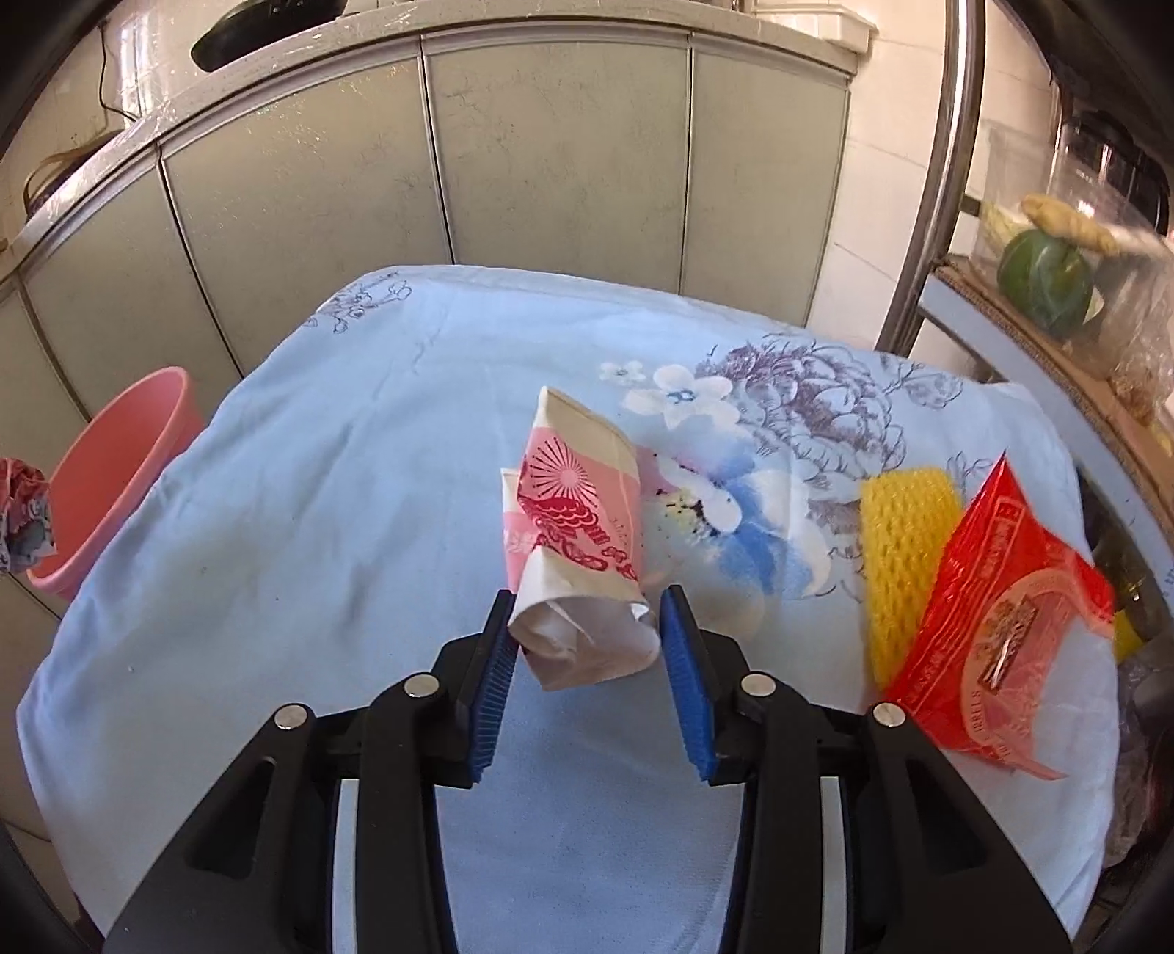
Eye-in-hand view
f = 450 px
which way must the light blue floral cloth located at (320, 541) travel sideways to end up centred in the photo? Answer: right
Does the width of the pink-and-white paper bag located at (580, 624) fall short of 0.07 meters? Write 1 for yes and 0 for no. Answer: 1
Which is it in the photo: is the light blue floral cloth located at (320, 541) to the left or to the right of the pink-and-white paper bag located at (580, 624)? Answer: left
